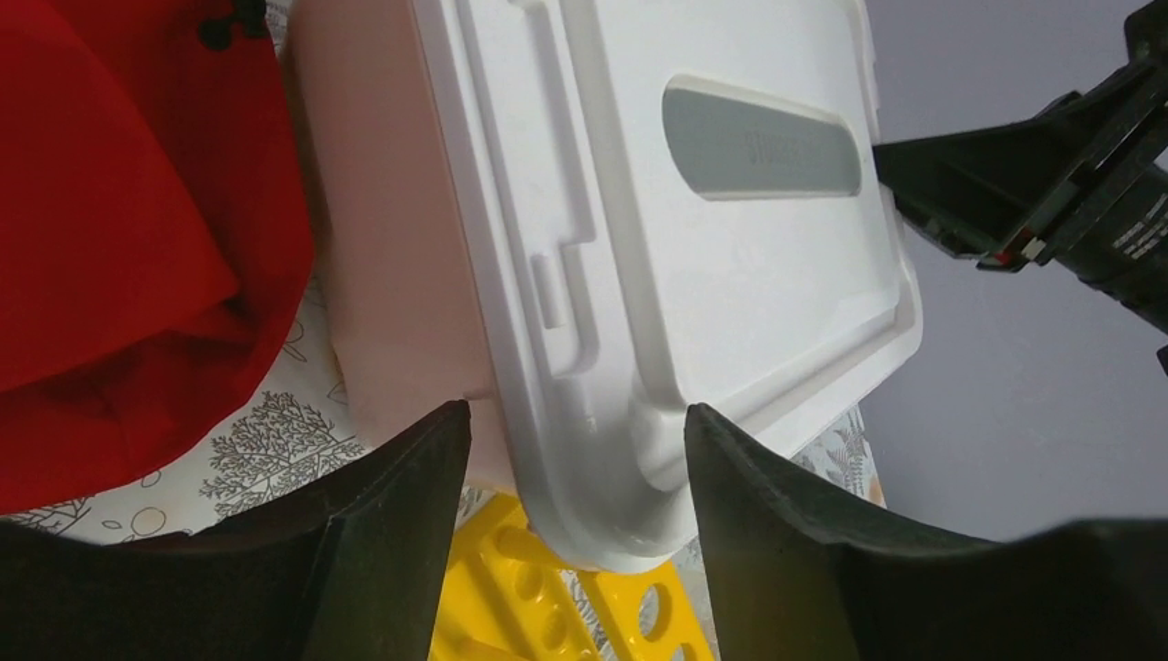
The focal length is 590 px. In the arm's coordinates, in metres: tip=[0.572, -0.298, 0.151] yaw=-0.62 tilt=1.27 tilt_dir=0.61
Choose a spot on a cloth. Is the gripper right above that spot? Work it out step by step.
Cloth: pixel (156, 241)
Spot straight below the gripper: (578, 411)
Error right in the picture ≈ -0.079 m
Error up in the picture ≈ 0.047 m
Picture right, in the arm's axes = (cos(yaw), sin(yaw)) = (cos(-0.62), sin(-0.62)) = (0.814, -0.581)
Picture up, in the arm's axes = (-sin(yaw), cos(yaw)) = (0.581, 0.814)
Move = error right * picture right + error up * picture up = -0.079 * (0.814, -0.581) + 0.047 * (0.581, 0.814) = (-0.037, 0.084) m
Goal = tip + move = (0.572, -0.298) + (-0.037, 0.084) = (0.535, -0.214) m
Length of the move = sqrt((-0.037)^2 + 0.084^2) = 0.092 m
Lined up (within 0.02 m)? 0.092 >= 0.02, so no
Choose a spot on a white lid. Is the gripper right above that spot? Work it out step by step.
White lid: pixel (694, 271)
Spot straight below the gripper: (578, 411)
Error right in the picture ≈ 0.027 m
Error up in the picture ≈ 0.040 m
Picture right, in the arm's axes = (cos(yaw), sin(yaw)) = (cos(-0.62), sin(-0.62)) = (0.814, -0.581)
Picture up, in the arm's axes = (-sin(yaw), cos(yaw)) = (0.581, 0.814)
Move = error right * picture right + error up * picture up = 0.027 * (0.814, -0.581) + 0.040 * (0.581, 0.814) = (0.045, 0.017) m
Goal = tip + move = (0.572, -0.298) + (0.045, 0.017) = (0.617, -0.281) m
Length of the move = sqrt(0.045^2 + 0.017^2) = 0.048 m
Lined up (within 0.02 m)? 0.048 >= 0.02, so no
